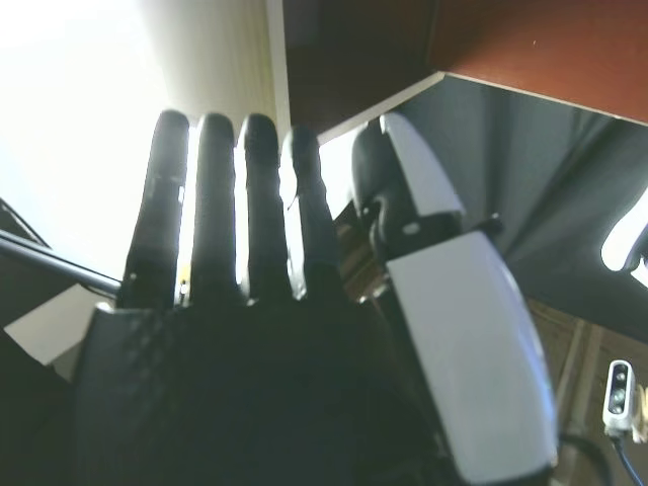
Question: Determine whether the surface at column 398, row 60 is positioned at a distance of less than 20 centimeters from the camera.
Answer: No.

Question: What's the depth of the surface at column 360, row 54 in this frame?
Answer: 30.5 centimeters.

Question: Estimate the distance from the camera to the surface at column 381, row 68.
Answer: 32.0 centimeters.

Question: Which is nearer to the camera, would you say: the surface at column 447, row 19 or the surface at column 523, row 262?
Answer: The surface at column 447, row 19.

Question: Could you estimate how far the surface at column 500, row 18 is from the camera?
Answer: 30.8 centimeters.

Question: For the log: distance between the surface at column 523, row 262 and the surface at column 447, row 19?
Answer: 69.8 centimeters.

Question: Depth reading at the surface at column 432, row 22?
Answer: 35.5 centimeters.

